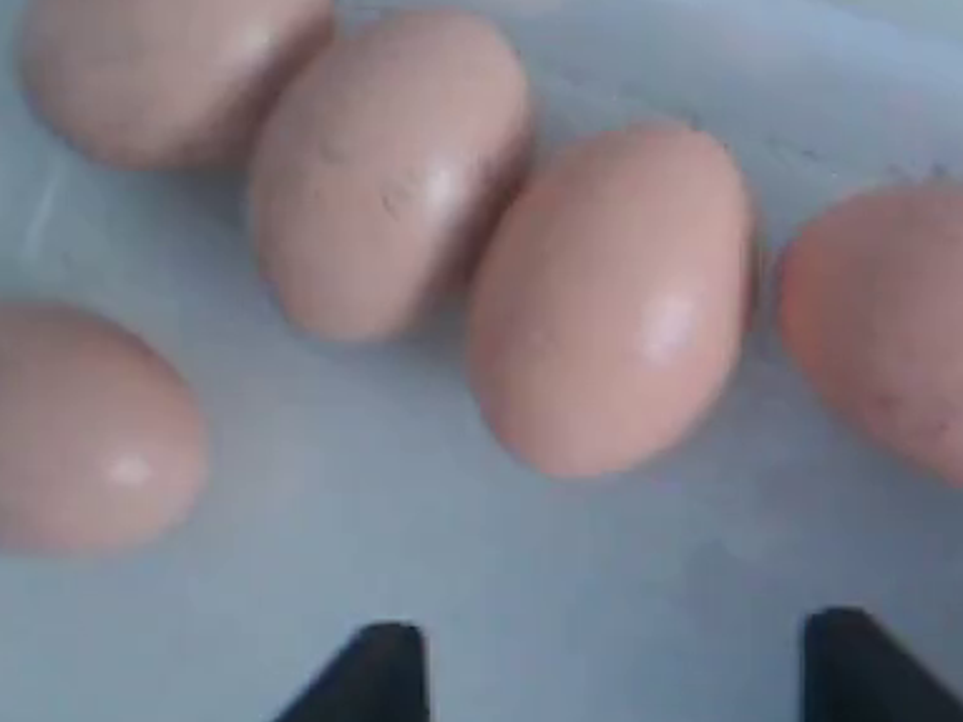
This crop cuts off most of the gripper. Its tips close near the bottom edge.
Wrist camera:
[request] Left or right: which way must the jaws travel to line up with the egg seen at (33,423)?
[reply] left
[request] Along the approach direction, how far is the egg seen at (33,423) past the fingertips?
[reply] roughly 8.9 cm
